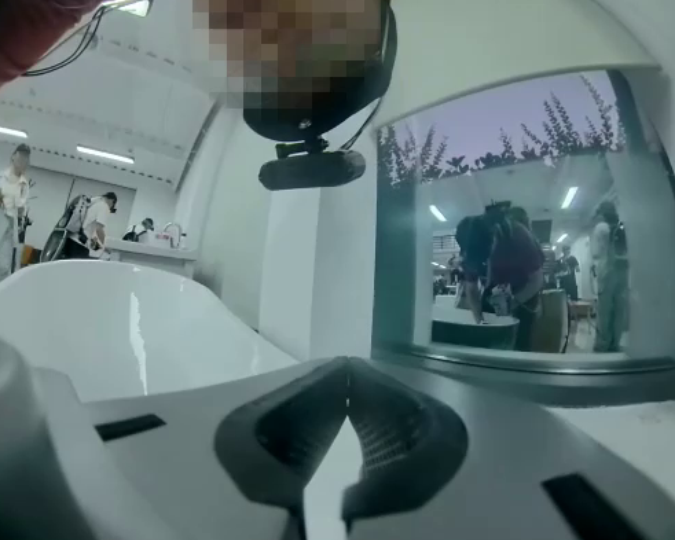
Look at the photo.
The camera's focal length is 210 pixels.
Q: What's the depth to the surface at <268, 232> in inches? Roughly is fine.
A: Roughly 20 inches from the viewpoint.
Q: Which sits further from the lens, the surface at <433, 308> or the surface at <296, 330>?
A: The surface at <433, 308> is farther.
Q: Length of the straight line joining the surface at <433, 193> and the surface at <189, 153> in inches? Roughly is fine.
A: About 171 inches, straight-line.
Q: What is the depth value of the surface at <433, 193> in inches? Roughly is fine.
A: I'd estimate 24 inches.
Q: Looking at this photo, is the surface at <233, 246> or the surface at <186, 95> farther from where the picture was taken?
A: The surface at <186, 95> is the farther one.
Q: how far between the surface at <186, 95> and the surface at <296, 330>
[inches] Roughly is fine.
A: 133 inches
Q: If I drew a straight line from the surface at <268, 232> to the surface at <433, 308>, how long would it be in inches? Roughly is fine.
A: I get 22 inches.
